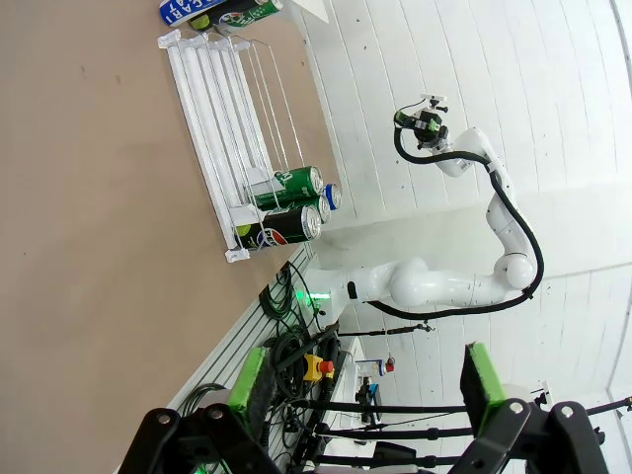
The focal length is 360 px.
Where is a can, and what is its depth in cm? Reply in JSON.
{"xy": [292, 226], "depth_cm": 52.9}
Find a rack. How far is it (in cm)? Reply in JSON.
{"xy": [207, 64], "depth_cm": 55.6}
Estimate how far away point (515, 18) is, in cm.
144.9
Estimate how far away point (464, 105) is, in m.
1.721
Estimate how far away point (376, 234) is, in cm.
214.6
